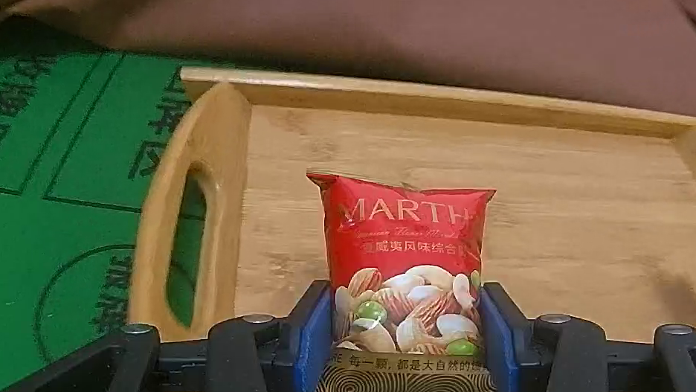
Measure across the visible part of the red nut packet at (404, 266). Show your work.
Actual size ≈ 4.1 cm
Endpoints: (328, 260), (479, 273)
Size in the image = √((479 − 328)² + (273 − 260)²) = 152 px
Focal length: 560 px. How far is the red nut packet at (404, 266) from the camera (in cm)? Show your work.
Distance = focal length × actual size ÷ size in the image = 560 × 4.1 ÷ 152 = 15.1 cm
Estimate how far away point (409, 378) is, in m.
0.116
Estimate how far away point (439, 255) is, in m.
0.145
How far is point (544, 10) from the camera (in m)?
0.402
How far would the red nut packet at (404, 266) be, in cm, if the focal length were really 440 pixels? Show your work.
Distance = focal length × actual size ÷ size in the image = 440 × 4.1 ÷ 152 = 11.9 cm
